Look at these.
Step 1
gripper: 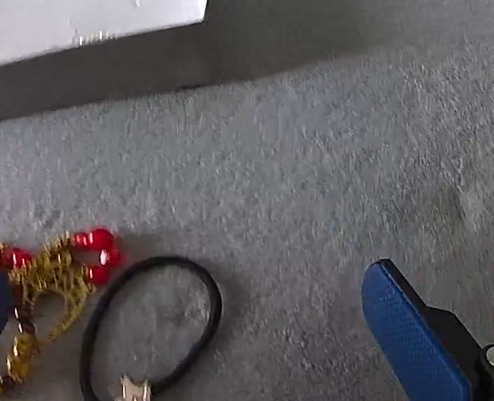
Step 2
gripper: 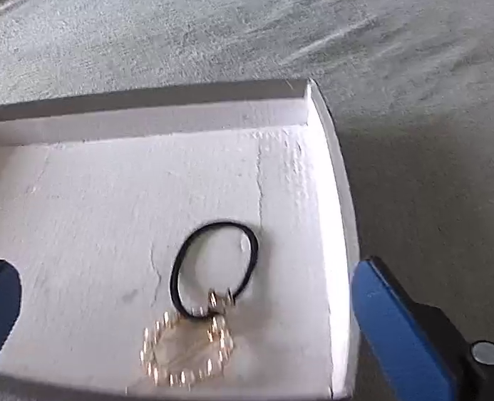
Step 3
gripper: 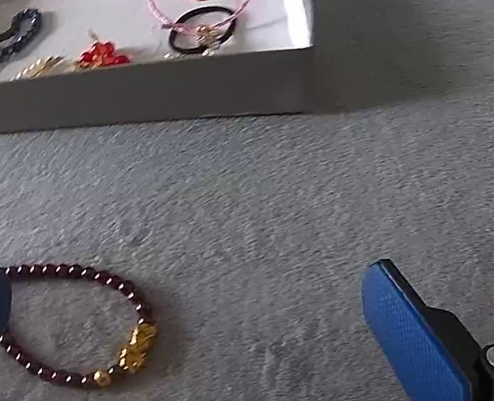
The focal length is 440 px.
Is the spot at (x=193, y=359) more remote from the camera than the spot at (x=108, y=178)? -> nope
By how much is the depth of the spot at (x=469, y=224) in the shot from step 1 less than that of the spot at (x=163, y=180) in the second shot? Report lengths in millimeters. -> 107
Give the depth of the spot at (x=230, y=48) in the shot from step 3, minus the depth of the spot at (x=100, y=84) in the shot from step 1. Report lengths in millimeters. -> 45
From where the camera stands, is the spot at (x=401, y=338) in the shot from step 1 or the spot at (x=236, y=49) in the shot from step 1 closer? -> spot at (x=401, y=338) in the shot from step 1
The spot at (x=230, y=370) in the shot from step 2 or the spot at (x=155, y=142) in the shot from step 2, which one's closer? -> spot at (x=230, y=370) in the shot from step 2
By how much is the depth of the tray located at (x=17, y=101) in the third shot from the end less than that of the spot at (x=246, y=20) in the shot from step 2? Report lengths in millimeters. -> 220
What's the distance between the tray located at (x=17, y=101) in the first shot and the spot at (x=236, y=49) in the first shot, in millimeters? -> 120
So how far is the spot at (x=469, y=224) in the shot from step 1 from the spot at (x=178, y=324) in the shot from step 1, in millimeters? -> 114
